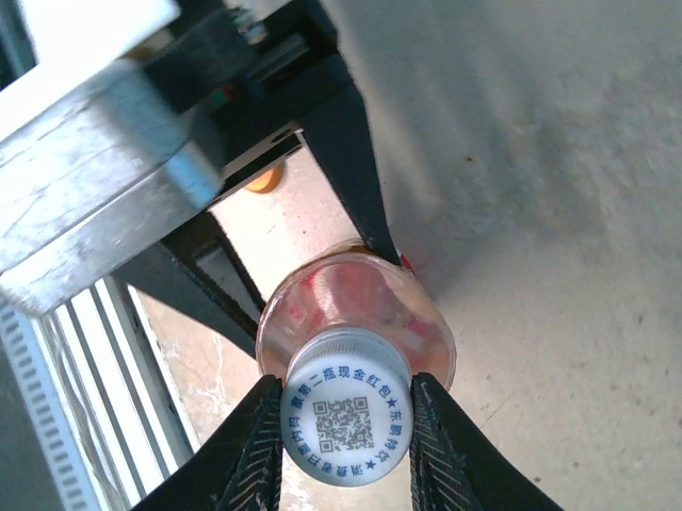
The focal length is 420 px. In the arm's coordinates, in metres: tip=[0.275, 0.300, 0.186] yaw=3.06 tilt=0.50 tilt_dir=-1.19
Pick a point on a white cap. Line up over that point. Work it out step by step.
White cap: pixel (343, 410)
Going straight down, the gripper lands at: (347, 395)
Error right in the picture ≈ 0.001 m
Error up in the picture ≈ -0.001 m
Picture right, in the arm's axes = (cos(yaw), sin(yaw)) = (cos(3.06), sin(3.06)) = (-0.997, 0.082)
Picture up, in the arm's axes = (-sin(yaw), cos(yaw)) = (-0.082, -0.997)
Move = error right × picture right + error up × picture up = 0.001 × (-0.997, 0.082) + (-0.001) × (-0.082, -0.997) = (-0.001, 0.001) m
New position = tip + move = (0.275, 0.300) + (-0.001, 0.001) = (0.274, 0.301) m
Length of the move = √((-0.001)² + 0.001²) = 0.001 m
Lined up to begin with (within 0.02 m)? 0.001 < 0.02, so yes
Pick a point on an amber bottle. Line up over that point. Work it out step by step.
Amber bottle: pixel (357, 309)
Going straight down, the gripper lands at: (347, 395)
Error right in the picture ≈ -0.005 m (as if seen from straight overhead; perspective puts the point's pixel right of the landing spot)
Error up in the picture ≈ 0.014 m
Picture right, in the arm's axes = (cos(yaw), sin(yaw)) = (cos(3.06), sin(3.06)) = (-0.997, 0.082)
Picture up, in the arm's axes = (-sin(yaw), cos(yaw)) = (-0.082, -0.997)
Move = error right × picture right + error up × picture up = -0.005 × (-0.997, 0.082) + 0.014 × (-0.082, -0.997) = (0.004, -0.014) m
New position = tip + move = (0.275, 0.300) + (0.004, -0.014) = (0.279, 0.286) m
Length of the move = √(0.004² + (-0.014)²) = 0.015 m
Lined up to begin with (within 0.02 m)? 0.015 < 0.02, so yes
